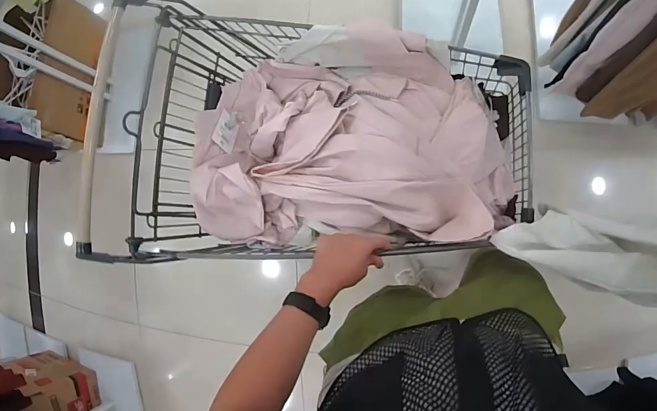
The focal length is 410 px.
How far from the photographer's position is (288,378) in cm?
50.9

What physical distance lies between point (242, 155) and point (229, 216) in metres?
0.16

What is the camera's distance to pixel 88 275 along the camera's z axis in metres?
1.56

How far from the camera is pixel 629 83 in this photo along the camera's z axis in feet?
2.98

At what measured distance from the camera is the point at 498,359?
1.252 feet

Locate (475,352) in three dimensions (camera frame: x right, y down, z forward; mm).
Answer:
(147, 159, 396)

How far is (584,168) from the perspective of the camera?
5.489 feet

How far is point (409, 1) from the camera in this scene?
1494 mm

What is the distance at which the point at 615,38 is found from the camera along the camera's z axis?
727 mm

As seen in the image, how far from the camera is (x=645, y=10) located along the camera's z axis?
601mm

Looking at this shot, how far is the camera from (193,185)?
2.508ft

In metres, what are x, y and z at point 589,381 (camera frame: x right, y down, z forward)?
(0.982, 0.745, 1.287)

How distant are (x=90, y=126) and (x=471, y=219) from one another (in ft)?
2.36

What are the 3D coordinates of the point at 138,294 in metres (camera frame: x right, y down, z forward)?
(-0.842, 0.399, 1.638)

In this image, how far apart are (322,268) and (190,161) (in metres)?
0.37
